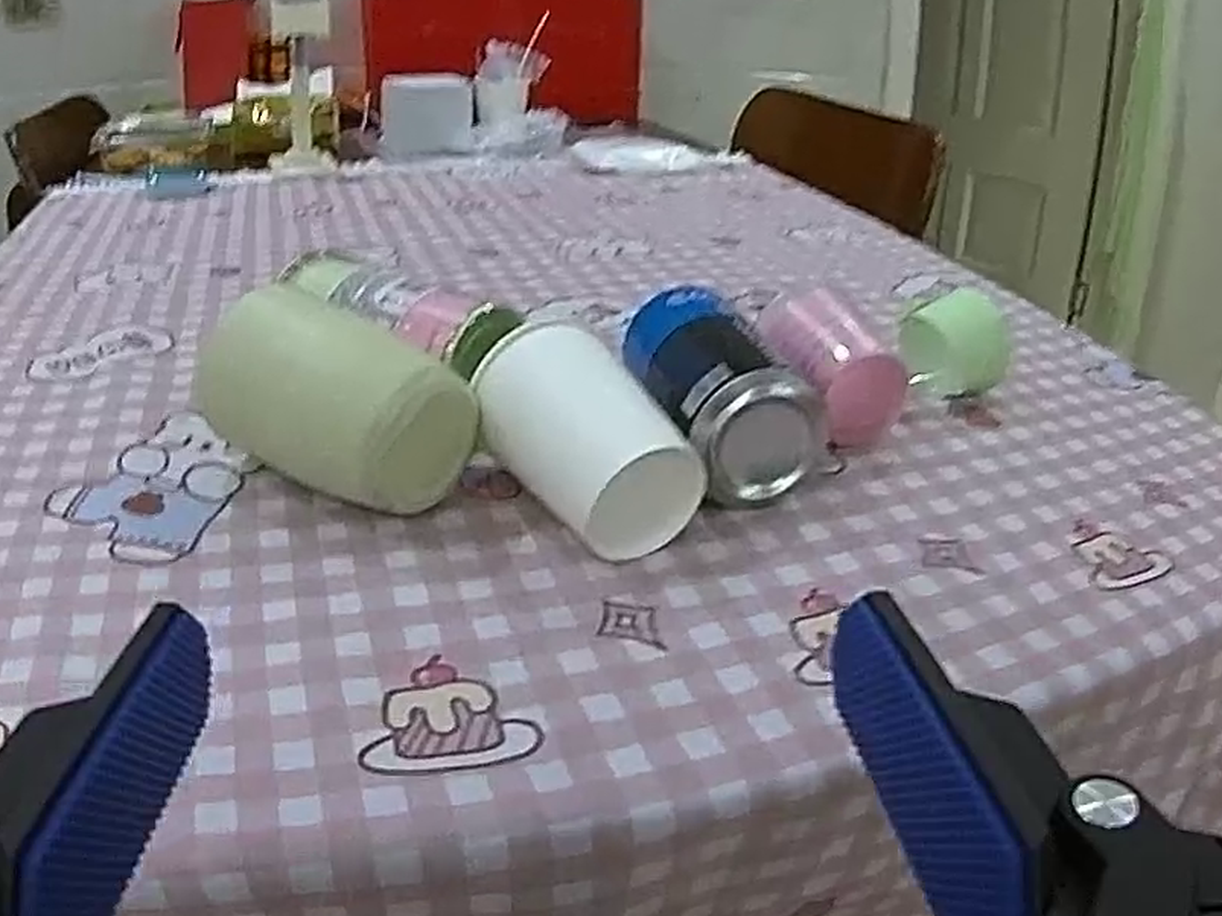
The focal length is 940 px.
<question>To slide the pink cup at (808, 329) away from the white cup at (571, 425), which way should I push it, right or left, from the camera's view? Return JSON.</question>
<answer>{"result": "right"}</answer>
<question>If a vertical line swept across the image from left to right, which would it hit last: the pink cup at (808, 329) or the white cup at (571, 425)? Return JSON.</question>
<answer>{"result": "the pink cup"}</answer>
